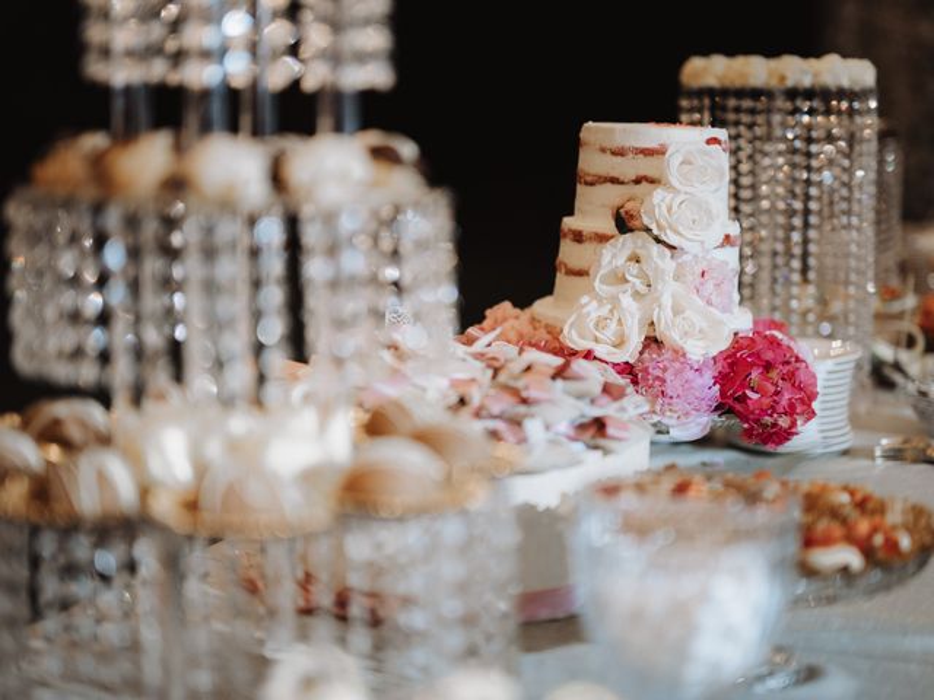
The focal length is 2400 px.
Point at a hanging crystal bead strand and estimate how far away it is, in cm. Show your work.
Pixel: (864, 212)
Edge pixels: (864, 92), (864, 349)
Apparent span = 349 − 92 = 257 px
Physical span ≈ 30.4 cm
Depth = focal length × physical span ÷ apparent span = 2400 × 30.4 ÷ 257 = 283.9 cm
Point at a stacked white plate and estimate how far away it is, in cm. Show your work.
Pixel: (828, 401)
Edge pixels: (800, 451), (850, 343)
Apparent span = √((850 − 800)² + (451 − 343)²) = 119 px
Physical span ≈ 12.7 cm
Depth = focal length × physical span ÷ apparent span = 2400 × 12.7 ÷ 119 = 256.1 cm
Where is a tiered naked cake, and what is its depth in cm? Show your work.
Pixel: (647, 204)
Edge pixels: (533, 306), (728, 149)
Apparent span = √((728 − 533)² + (306 − 149)²) = 250 px
Physical span ≈ 24.7 cm
Depth = focal length × physical span ÷ apparent span = 2400 × 24.7 ÷ 250 = 237.1 cm
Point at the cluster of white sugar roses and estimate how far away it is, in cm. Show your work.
Pixel: (666, 270)
Edge pixels: (622, 360), (723, 152)
Apparent span = √((723 − 622)² + (360 − 152)²) = 231 px
Physical span ≈ 22.5 cm
Depth = focal length × physical span ÷ apparent span = 2400 × 22.5 ÷ 231 = 233.8 cm
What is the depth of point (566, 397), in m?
2.046
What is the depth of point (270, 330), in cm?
174.2
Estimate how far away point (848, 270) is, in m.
2.845
